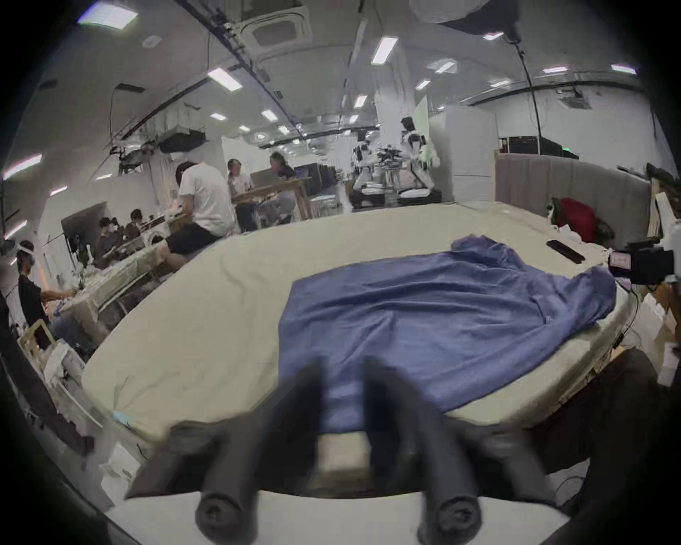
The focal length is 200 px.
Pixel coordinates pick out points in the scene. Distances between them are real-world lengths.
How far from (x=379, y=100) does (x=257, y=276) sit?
21.233 feet

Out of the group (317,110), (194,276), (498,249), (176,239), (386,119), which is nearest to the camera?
(498,249)

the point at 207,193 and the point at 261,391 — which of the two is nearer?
the point at 261,391

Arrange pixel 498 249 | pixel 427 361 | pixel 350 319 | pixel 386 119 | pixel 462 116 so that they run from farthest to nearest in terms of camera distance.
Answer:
pixel 386 119, pixel 462 116, pixel 498 249, pixel 350 319, pixel 427 361

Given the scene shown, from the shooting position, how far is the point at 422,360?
0.770 feet

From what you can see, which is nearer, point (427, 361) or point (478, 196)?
point (427, 361)

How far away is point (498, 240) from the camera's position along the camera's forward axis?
541 millimetres

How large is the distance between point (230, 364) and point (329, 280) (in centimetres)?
27.4

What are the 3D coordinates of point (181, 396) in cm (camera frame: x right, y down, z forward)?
(-25.0, 19.4, 21.2)

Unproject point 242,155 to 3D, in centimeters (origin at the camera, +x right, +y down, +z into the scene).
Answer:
(-377.2, -449.7, 629.8)

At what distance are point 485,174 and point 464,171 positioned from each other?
39.9 cm

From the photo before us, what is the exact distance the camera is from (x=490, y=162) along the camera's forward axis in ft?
7.997

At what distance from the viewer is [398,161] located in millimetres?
3119

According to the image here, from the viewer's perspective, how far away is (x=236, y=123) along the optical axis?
5664 millimetres

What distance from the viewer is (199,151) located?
508.1cm

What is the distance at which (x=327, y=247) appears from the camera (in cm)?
69.1

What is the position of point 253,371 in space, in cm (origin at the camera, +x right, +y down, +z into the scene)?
(-13.1, 14.8, 26.3)

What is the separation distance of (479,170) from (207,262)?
3761 mm

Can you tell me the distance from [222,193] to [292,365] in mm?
1633

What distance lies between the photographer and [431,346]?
0.830 ft

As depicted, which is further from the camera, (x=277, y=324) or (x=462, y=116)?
(x=462, y=116)

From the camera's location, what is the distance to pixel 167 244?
1.132 meters

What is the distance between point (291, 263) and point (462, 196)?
3345 millimetres
